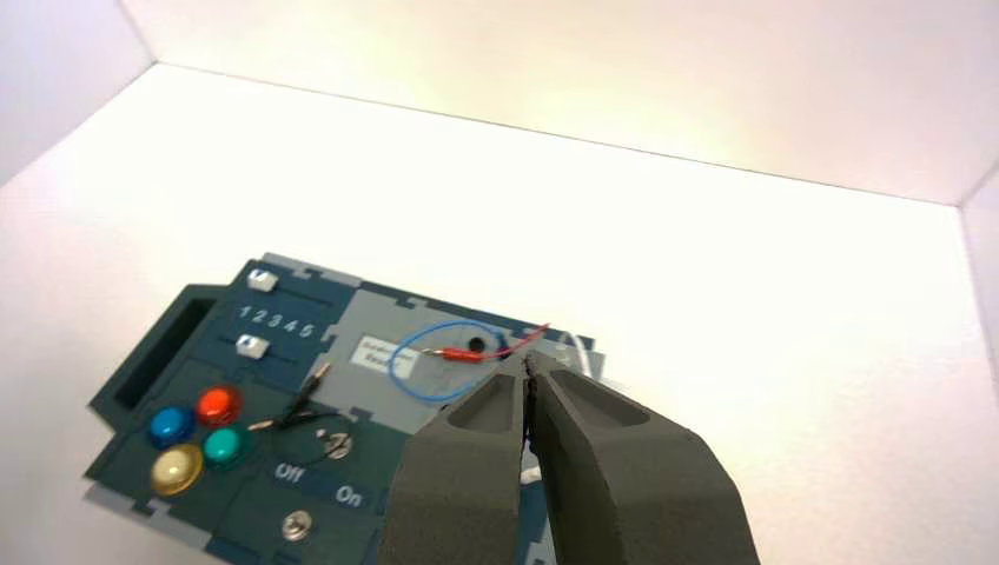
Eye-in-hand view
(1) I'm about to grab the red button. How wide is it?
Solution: 30 millimeters
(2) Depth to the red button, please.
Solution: 360 millimeters
